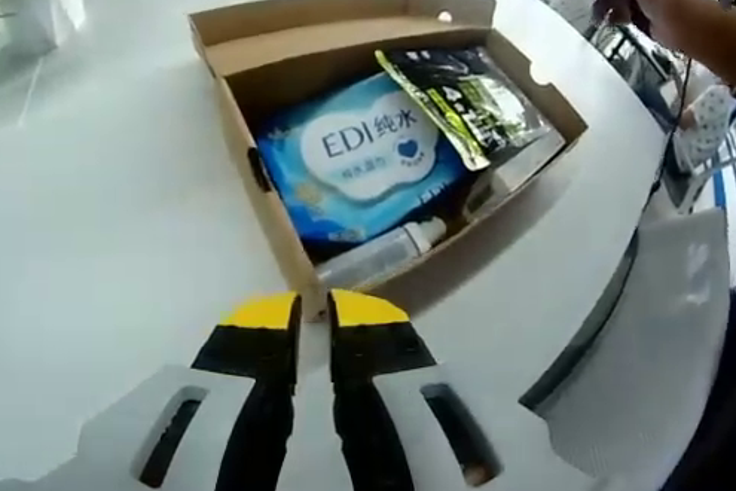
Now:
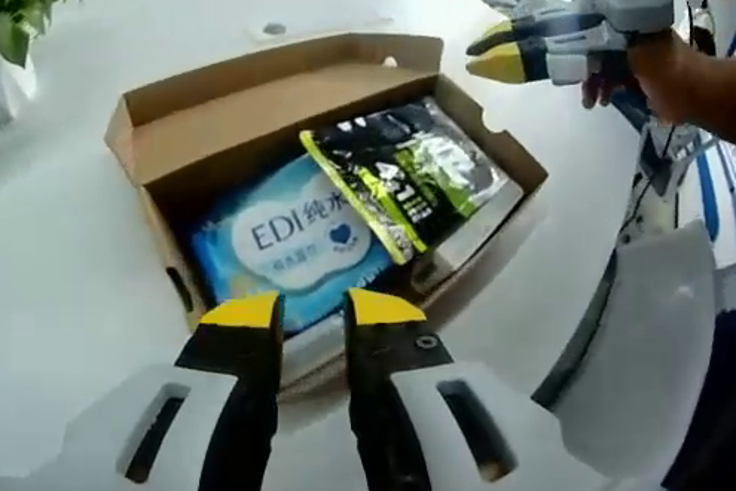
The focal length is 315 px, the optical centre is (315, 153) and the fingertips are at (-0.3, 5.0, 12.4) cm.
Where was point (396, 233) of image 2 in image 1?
[465, 145]
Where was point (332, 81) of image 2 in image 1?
[394, 24]
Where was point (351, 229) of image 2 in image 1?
[418, 145]
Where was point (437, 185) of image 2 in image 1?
[495, 116]
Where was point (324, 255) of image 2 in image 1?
[392, 167]
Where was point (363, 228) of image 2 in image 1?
[430, 145]
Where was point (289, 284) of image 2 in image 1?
[355, 194]
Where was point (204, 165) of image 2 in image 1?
[282, 71]
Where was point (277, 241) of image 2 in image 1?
[347, 150]
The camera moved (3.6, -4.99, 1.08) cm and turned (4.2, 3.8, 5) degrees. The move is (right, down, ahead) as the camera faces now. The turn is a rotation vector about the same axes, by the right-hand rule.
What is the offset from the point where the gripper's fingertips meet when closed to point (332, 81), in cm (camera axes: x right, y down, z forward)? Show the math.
Match in image 1: (394, 24)
Lens distortion: too large to triangulate
Depth by eye ≈ 32.7 cm
Right of the camera ≈ 1.8 cm
Down from the camera ≈ -7.7 cm
Offset = (right, down, depth) − fingertips = (1.8, -7.7, 32.7) − (-0.3, 5.0, 12.4) = (2.1, -12.7, 20.3) cm
Between the fingers? no
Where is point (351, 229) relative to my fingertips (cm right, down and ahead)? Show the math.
Match in image 1: (418, 145)
Lens distortion: small
Corrected for the turn = (418, 145) rotated by (-4.2, -3.8, -5) degrees = (395, 160)
Shift in y = 160 − 229 = -69 px
Pixels from centre = 160 − 153 = 7 px
Depth = (focal length × move down − pixels from centre × move ahead) / shift = (315 × (-4.99) − 7 × 1.08) / (-69) = (-1571.85 − 7.56) / (-69) = -1579.41 / (-69) = 22.9 cm
Right of the camera ≈ 2.7 cm
Down from the camera ≈ 5.7 cm
Offset = (right, down, depth) − fingertips = (2.7, 5.7, 22.9) − (-0.3, 5.0, 12.4) = (3.0, 0.7, 10.5) cm
Between the fingers? no
